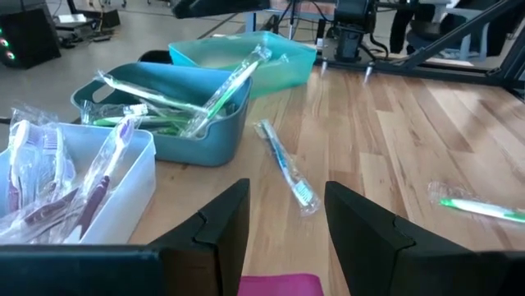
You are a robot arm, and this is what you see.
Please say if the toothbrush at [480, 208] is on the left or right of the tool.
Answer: right
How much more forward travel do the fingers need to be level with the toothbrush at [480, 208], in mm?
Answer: 165
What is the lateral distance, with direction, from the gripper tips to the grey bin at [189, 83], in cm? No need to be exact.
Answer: left: 13
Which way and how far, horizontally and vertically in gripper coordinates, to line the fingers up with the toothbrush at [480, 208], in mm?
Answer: right: 238, down: 110
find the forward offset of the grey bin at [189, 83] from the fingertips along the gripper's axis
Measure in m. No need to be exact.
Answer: 0.32
